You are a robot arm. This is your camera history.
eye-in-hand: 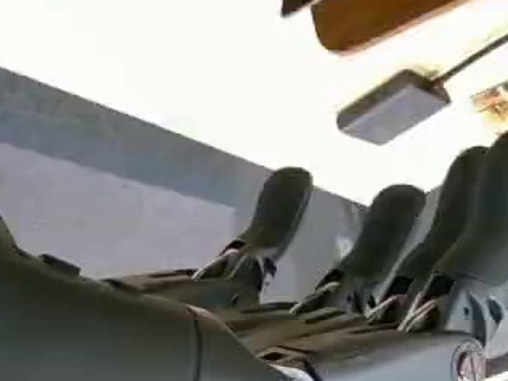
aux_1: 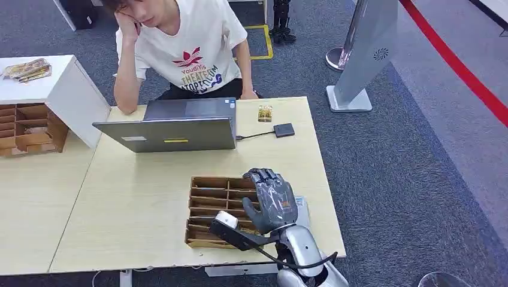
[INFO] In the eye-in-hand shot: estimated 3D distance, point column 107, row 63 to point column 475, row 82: 257 millimetres.
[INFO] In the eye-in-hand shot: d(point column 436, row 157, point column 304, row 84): 190 millimetres.
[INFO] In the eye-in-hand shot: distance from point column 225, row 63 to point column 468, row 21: 156 millimetres.
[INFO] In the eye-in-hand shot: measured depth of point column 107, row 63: 422 millimetres.
